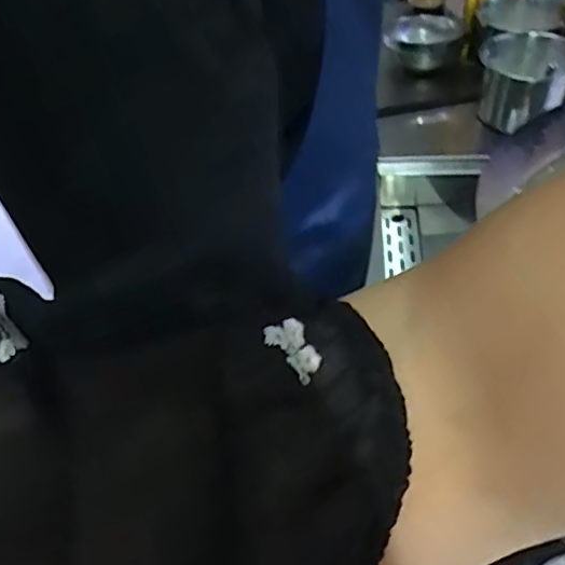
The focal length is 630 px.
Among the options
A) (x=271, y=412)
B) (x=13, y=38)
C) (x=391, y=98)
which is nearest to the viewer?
(x=271, y=412)

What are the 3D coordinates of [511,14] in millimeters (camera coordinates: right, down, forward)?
(392, -458, 1085)

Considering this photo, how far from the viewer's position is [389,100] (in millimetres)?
1195

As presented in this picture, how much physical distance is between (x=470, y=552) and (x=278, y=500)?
60 mm

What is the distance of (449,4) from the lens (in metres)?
1.114

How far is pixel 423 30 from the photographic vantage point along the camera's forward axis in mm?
1118

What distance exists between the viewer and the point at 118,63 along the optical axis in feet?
1.134

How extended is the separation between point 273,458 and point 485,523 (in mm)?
60

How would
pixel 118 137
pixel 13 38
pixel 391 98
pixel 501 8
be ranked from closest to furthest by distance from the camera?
pixel 13 38 → pixel 118 137 → pixel 501 8 → pixel 391 98

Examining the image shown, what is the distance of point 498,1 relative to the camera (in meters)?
1.076

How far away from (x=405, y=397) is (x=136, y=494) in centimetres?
6.3

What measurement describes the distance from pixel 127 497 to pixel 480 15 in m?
1.156

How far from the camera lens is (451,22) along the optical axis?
1088 millimetres

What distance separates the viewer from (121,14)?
0.299m

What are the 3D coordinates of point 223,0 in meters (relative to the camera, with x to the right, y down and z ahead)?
(-0.029, -0.138, 0.309)

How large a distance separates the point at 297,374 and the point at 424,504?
0.044m

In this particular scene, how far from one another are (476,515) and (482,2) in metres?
1.123

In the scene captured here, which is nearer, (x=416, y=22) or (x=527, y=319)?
(x=527, y=319)

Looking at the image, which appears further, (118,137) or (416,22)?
(416,22)

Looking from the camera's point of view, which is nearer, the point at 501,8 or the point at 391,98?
the point at 501,8

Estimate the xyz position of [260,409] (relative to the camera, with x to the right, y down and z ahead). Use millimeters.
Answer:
(-4, 25, 125)

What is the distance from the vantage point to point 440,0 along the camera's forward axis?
44.90 inches

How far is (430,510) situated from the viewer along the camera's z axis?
0.472ft
